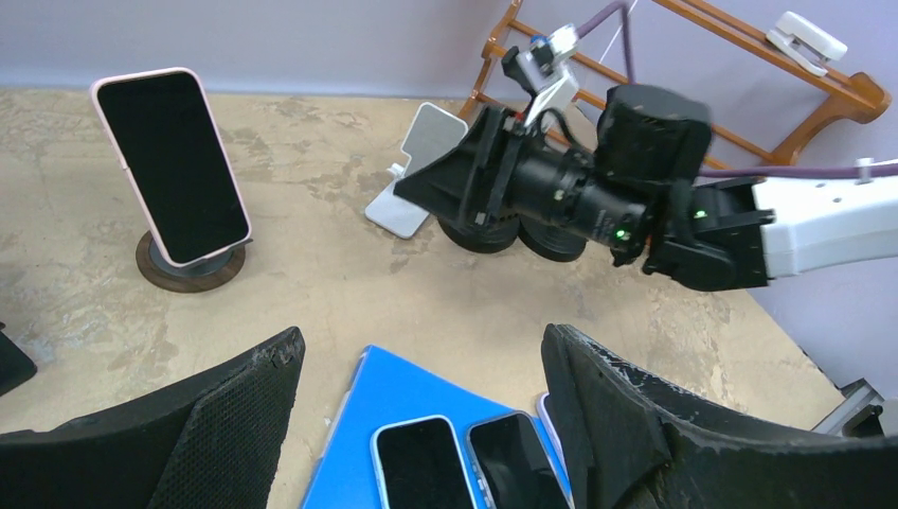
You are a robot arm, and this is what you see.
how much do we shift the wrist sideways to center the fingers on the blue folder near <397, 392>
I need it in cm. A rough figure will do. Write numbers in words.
Left five centimetres
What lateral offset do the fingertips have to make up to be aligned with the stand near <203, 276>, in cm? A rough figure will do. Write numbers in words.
Left twenty-three centimetres
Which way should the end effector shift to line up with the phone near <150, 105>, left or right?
Left
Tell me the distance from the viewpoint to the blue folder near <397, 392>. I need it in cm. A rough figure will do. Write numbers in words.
Forty-one centimetres
